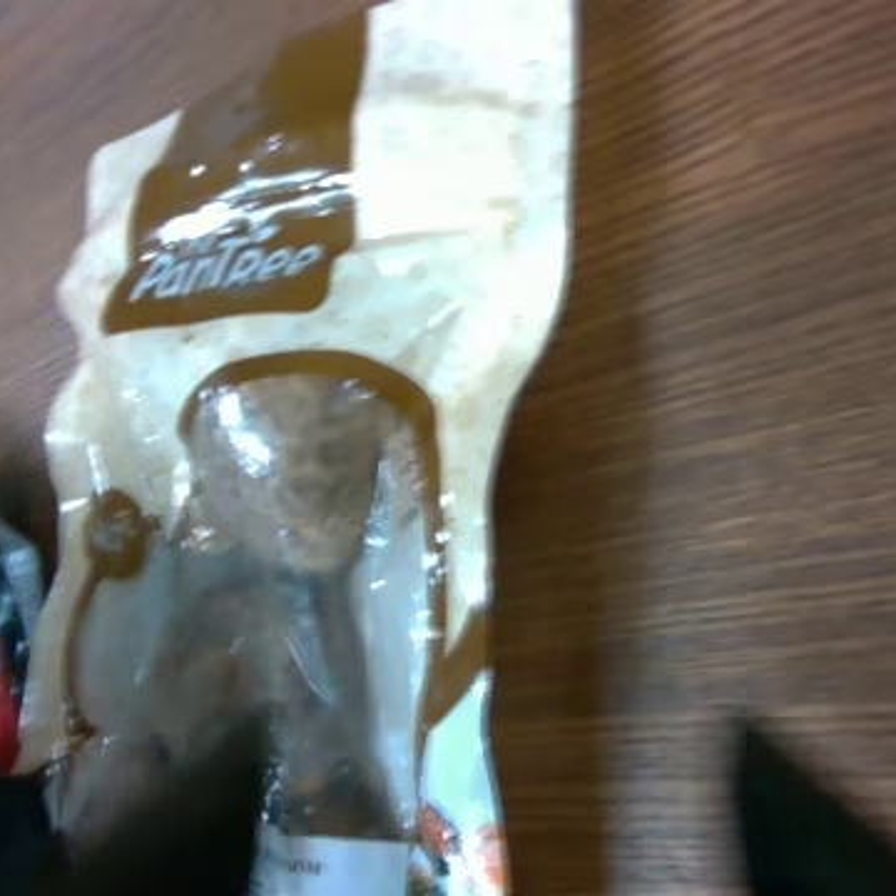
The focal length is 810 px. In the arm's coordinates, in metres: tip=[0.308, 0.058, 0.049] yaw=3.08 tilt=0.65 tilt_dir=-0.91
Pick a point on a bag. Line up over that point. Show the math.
Bag: pixel (312, 287)
Spot straight below the gripper: (651, 646)
Offset right in the image ≈ -0.059 m
Offset up in the image ≈ 0.067 m
Image right, in the arm's axes = (cos(yaw), sin(yaw)) = (cos(3.08), sin(3.08)) = (-0.998, 0.062)
Image up, in the arm's axes = (-sin(yaw), cos(yaw)) = (-0.062, -0.998)
Move = offset right × image right + offset up × image up = -0.059 × (-0.998, 0.062) + 0.067 × (-0.062, -0.998) = (0.055, -0.071) m
Goal = tip + move = (0.308, 0.058) + (0.055, -0.071) = (0.363, -0.013) m
Distance to move = √(0.055² + (-0.071)²) = 0.090 m
Lined up before moving (within 0.02 m)? 0.090 ≥ 0.02, so no
